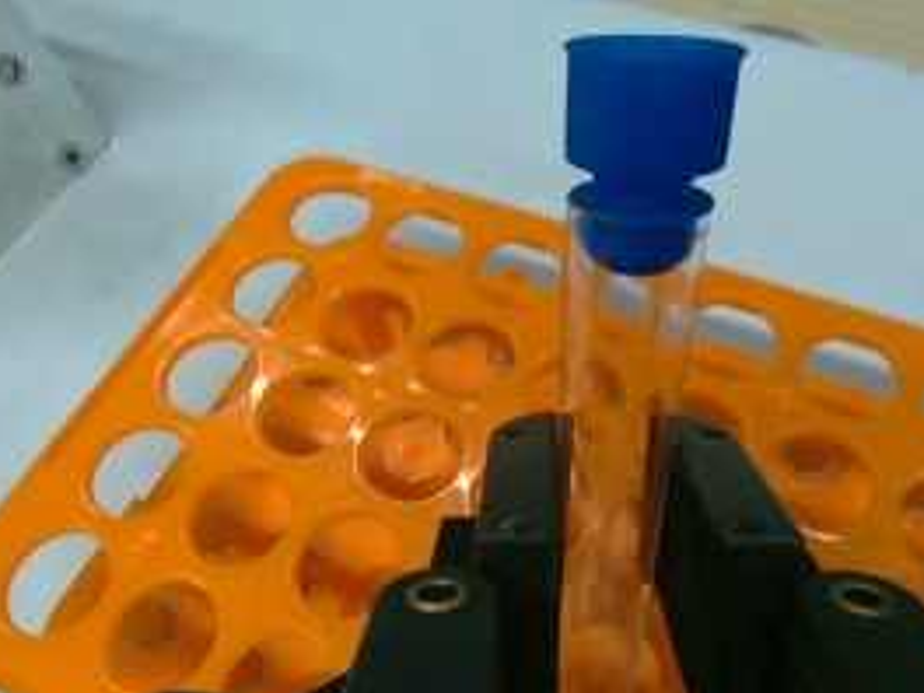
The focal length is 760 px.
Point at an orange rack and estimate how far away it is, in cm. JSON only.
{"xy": [243, 488], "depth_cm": 13.6}
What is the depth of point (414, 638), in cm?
6.4
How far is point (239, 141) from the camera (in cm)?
25.0
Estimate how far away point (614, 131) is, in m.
0.062
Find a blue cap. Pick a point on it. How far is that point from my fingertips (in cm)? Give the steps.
Where the fingertips would meet: pixel (587, 475), depth ≈ 11.2 cm
Blue cap: pixel (649, 113), depth ≈ 6.0 cm
Ahead = object depth - fingertip depth = 6.0 - 11.2 = -5.2 cm
Right of the fingertips ≈ 0.1 cm
Down from the fingertips ≈ -3.2 cm
Straight-line distance = sqrt(ahead^2 + right^2 + down^2) = sqrt((-5.2)^2 + 0.1^2 + (-3.2)^2) = 6.1 cm
